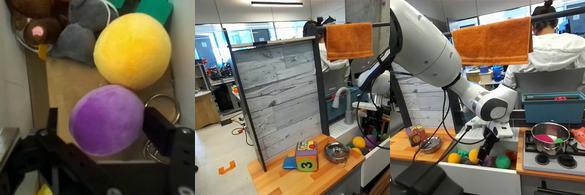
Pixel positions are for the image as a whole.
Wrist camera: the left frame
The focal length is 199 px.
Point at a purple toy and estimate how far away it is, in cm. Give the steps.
Location: (107, 122)
Edges: (75, 141), (139, 99)
Apparent size = √((139 − 75)² + (141 − 99)²) = 77 px
Physical size ≈ 6.2 cm
Distance = focal length × physical size ÷ apparent size = 199 × 6.2 ÷ 77 = 16.0 cm
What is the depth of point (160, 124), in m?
0.139
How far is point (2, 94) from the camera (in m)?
0.162
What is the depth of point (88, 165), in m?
0.089
